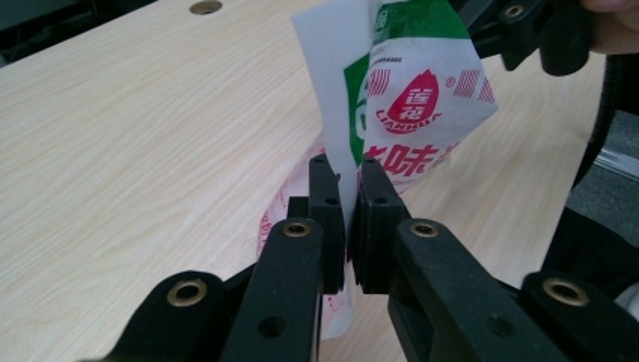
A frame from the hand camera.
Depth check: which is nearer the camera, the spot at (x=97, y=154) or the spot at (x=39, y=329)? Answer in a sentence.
The spot at (x=39, y=329) is closest.
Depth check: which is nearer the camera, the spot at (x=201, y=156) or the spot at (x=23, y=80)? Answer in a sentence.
The spot at (x=201, y=156) is closest.
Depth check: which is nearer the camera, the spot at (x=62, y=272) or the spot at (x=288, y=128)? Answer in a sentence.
The spot at (x=62, y=272) is closest.
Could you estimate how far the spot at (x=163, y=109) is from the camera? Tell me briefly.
Estimated at 34.7 cm.
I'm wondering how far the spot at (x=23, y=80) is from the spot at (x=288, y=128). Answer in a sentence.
I get 33.4 cm.
